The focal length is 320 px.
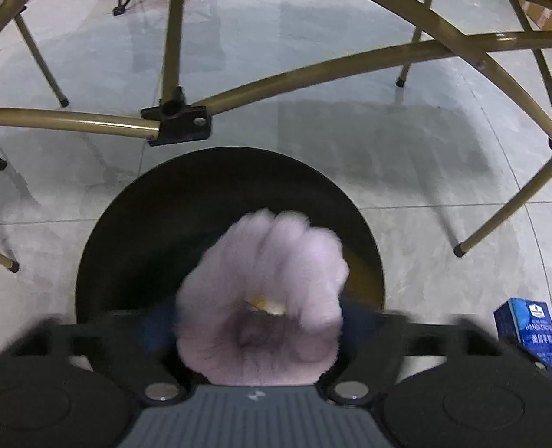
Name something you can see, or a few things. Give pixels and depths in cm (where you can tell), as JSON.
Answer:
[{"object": "round black trash bin", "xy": [225, 197], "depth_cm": 27.7}, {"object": "fluffy pink cloth", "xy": [264, 301]}]

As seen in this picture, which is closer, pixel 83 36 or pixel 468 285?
pixel 468 285

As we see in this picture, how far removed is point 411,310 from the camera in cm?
47.5

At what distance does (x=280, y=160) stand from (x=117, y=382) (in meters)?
0.213

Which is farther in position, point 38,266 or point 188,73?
point 188,73

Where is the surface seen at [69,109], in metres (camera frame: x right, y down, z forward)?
(-0.500, -0.278, 0.635)

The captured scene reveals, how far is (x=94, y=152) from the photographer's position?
582 millimetres

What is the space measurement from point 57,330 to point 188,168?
191 millimetres

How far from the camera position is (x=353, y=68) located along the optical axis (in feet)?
0.611

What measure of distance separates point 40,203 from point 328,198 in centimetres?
58.7

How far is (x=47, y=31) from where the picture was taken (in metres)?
0.824

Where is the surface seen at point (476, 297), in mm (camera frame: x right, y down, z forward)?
(356, 130, 484)

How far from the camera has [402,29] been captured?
32.38 inches

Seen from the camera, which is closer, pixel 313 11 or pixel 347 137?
pixel 347 137

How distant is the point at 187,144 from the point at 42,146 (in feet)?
1.205

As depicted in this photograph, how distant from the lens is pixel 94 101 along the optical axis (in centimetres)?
64.5

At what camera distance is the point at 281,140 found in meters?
0.602

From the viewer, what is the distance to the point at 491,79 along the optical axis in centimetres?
16.6
